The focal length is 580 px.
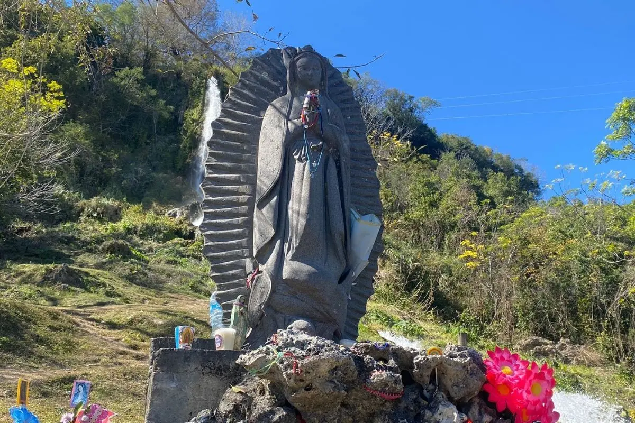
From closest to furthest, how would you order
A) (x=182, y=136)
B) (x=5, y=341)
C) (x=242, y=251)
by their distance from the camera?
1. (x=242, y=251)
2. (x=5, y=341)
3. (x=182, y=136)

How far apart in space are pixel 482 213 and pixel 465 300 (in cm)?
431

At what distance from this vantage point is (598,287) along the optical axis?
10.9m

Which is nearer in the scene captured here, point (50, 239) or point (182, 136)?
point (50, 239)

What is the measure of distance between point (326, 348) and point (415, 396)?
463 mm

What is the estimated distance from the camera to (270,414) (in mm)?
2398

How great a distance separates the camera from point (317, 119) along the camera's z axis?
14.3 ft

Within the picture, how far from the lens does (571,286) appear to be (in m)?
11.4

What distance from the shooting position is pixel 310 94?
170 inches

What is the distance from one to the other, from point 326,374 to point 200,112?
26879 millimetres

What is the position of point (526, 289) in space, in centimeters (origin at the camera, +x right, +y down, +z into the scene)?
(418, 156, 1162)

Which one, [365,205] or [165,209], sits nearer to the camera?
[365,205]

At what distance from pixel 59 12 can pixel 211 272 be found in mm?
2263

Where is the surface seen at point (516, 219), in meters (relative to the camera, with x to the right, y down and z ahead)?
(5.04, 0.19, 14.74)

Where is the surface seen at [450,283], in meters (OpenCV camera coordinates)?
(2.97, 1.60, 12.96)

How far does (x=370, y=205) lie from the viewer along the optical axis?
189 inches

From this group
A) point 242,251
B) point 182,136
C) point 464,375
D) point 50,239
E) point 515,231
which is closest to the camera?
point 464,375

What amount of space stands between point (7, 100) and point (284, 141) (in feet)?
30.5

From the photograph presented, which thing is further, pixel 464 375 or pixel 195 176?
pixel 195 176

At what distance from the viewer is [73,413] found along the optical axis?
2.86m

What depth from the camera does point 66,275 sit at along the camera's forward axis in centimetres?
1178

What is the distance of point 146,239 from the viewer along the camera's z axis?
18.6 m

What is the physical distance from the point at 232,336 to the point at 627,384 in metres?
7.45
